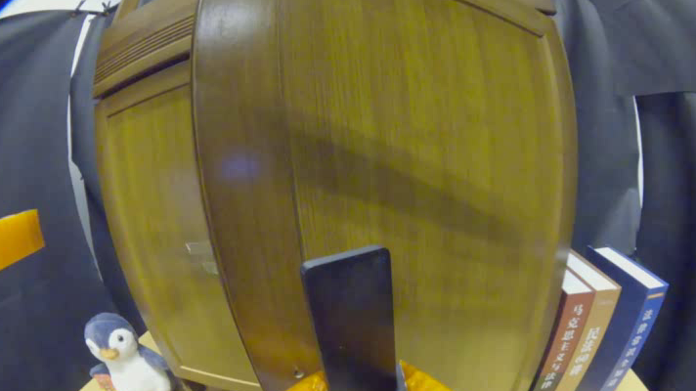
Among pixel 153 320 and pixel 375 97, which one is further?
pixel 153 320

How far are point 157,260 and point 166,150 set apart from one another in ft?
0.509

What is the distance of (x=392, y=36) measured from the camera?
0.158m

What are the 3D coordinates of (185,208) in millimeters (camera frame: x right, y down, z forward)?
(-177, 10, 307)

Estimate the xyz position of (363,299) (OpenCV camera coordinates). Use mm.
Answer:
(5, 41, 103)

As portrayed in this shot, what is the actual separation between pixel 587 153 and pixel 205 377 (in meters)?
1.128

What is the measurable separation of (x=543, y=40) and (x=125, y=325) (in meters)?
0.700

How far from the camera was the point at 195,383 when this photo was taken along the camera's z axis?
441 mm

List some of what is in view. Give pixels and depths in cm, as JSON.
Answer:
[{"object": "penguin plush", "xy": [128, 367], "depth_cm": 36.2}]

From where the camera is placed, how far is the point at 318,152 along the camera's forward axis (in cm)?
15.2

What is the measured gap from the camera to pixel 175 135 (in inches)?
11.57

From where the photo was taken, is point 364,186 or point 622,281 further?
point 622,281

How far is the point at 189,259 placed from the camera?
12.57 inches

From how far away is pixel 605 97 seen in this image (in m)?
0.682

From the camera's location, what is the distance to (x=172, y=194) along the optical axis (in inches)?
12.08

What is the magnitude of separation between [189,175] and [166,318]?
0.792 ft

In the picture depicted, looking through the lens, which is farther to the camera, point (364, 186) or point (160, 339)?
point (160, 339)

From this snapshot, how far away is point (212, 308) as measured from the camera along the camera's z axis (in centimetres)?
33.0
